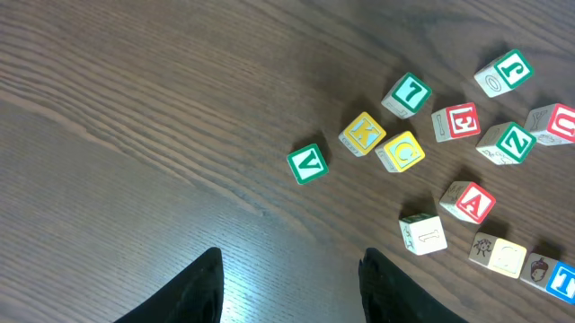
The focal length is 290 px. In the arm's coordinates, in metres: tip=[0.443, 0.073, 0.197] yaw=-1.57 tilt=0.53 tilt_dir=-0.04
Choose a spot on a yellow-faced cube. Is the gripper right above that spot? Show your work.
Yellow-faced cube: at (362, 135)
Spot straight below the gripper: (283, 210)
Offset right in the picture ≈ 0.073 m
Offset up in the picture ≈ 0.073 m
Picture right, in the arm's axes = (cos(yaw), sin(yaw)) = (cos(-1.57), sin(-1.57)) = (0.001, -1.000)
Picture up, in the arm's axes = (-sin(yaw), cos(yaw)) = (1.000, 0.001)
Move = offset right × picture right + offset up × picture up = 0.073 × (0.001, -1.000) + 0.073 × (1.000, 0.001) = (0.073, -0.073) m
New position = tip + move = (0.443, 0.073) + (0.073, -0.073) = (0.516, 0.000) m
Distance to move = √(0.073² + (-0.073)²) = 0.103 m
Lined up (within 0.02 m)? 0.103 ≥ 0.02, so no
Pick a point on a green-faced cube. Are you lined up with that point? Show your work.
Green-faced cube: at (506, 144)
Spot straight below the gripper: (283, 210)
Offset right in the picture ≈ 0.209 m
Offset up in the picture ≈ 0.066 m
Picture right, in the arm's axes = (cos(yaw), sin(yaw)) = (cos(-1.57), sin(-1.57)) = (0.001, -1.000)
Picture up, in the arm's axes = (-sin(yaw), cos(yaw)) = (1.000, 0.001)
Move = offset right × picture right + offset up × picture up = 0.209 × (0.001, -1.000) + 0.066 × (1.000, 0.001) = (0.066, -0.209) m
New position = tip + move = (0.443, 0.073) + (0.066, -0.209) = (0.509, -0.136) m
Distance to move = √(0.066² + (-0.209)²) = 0.219 m
Lined up (within 0.02 m)? 0.219 ≥ 0.02, so no
